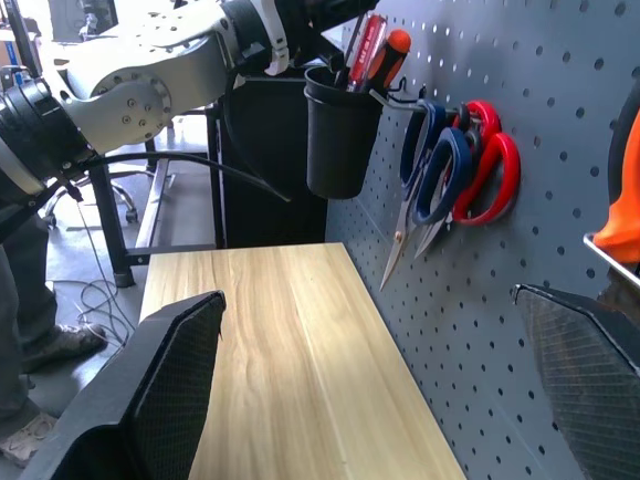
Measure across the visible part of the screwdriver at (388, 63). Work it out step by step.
Real size ≈ 2.4 cm
Edge pixels: (375, 57), (399, 69)
Size in the image = √((399 - 375)² + (69 - 57)²) = 27 px
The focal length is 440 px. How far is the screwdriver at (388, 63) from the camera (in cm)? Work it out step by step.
Distance = focal length · real size / size in the image = 440 · 2.4 / 27 = 39.1 cm
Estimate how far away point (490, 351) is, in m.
0.336
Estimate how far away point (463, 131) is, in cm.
31.7
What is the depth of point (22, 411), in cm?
102.9
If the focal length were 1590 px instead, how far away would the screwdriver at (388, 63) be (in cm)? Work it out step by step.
Distance = focal length · real size / size in the image = 1590 · 2.4 / 27 = 141.3 cm
